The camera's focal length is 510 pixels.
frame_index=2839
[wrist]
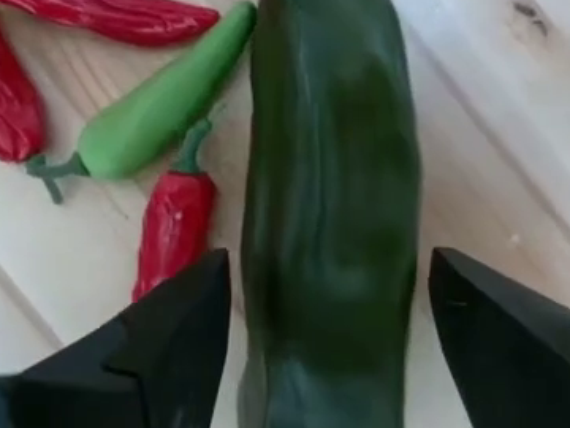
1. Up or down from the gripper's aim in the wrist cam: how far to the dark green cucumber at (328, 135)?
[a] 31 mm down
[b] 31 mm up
[b]
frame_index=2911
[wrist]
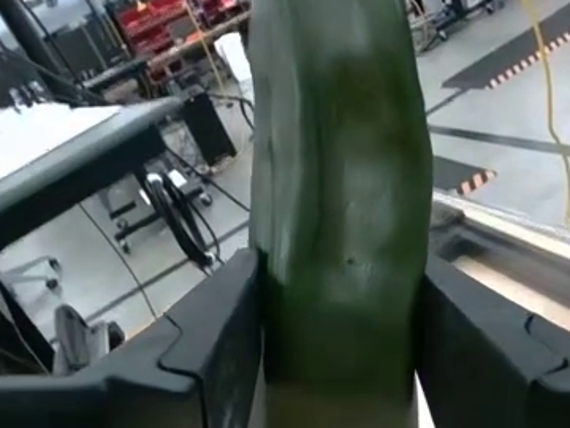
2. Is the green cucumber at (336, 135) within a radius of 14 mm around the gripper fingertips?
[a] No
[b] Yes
[a]
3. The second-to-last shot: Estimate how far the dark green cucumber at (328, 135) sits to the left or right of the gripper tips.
3 mm to the left.
